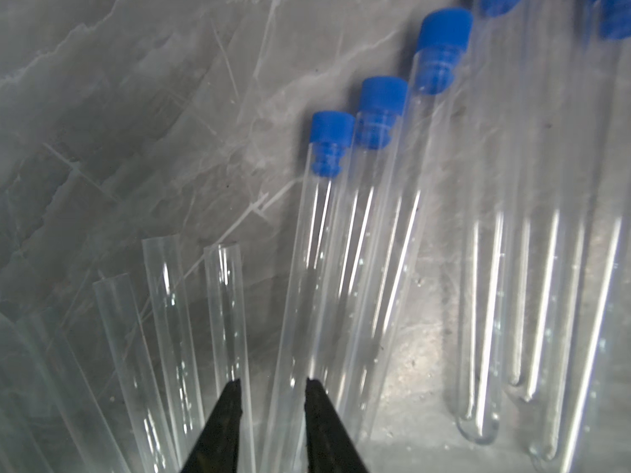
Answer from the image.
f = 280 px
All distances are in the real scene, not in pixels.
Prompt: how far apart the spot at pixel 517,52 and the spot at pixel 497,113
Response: 19 mm

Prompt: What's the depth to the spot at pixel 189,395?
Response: 130 mm

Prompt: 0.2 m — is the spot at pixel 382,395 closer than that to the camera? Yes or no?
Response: yes

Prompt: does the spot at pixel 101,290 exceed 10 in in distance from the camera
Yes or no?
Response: no

